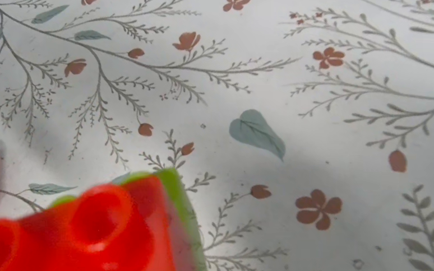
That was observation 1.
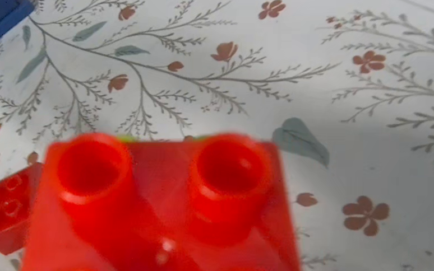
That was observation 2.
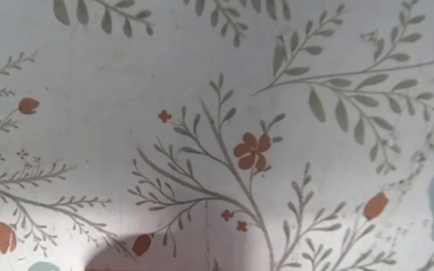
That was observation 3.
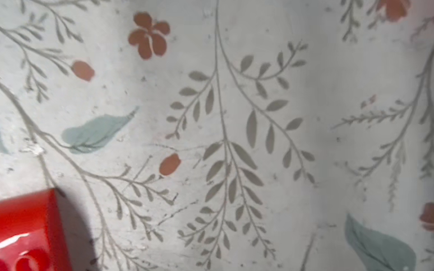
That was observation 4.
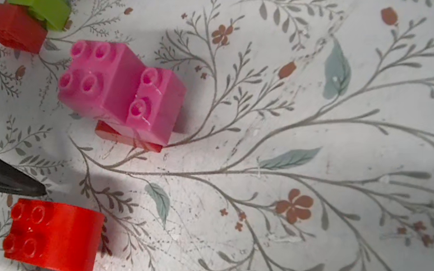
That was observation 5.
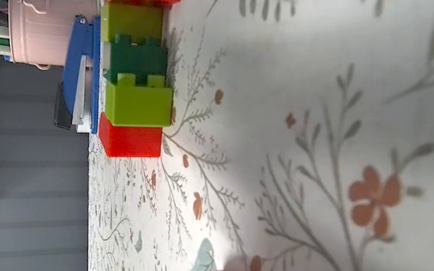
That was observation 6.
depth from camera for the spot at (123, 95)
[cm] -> 19.3
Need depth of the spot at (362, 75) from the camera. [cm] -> 8.5
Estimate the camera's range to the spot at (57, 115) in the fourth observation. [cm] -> 14.6
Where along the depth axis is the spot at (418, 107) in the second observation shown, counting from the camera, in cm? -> 18.7
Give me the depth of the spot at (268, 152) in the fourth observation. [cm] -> 15.3
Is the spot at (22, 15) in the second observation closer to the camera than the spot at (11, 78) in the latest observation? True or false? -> true
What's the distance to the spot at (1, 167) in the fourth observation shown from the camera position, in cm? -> 14.3
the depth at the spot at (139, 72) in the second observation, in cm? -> 26.0
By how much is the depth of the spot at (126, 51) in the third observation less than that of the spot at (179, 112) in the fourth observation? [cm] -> 2.1
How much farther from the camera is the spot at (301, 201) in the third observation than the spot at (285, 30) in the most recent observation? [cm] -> 2.8
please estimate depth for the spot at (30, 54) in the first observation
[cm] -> 26.2
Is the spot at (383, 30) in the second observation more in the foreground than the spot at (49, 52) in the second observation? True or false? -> true
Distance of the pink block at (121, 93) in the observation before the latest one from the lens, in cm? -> 18.2
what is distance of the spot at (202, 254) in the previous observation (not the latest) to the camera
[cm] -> 18.9
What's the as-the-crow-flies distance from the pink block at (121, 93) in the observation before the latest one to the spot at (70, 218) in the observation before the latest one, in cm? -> 6.5
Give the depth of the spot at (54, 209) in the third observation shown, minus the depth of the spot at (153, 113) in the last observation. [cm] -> -7.0
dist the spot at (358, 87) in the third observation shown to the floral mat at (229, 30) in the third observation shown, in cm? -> 4.8
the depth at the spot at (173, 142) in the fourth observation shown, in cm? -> 15.0
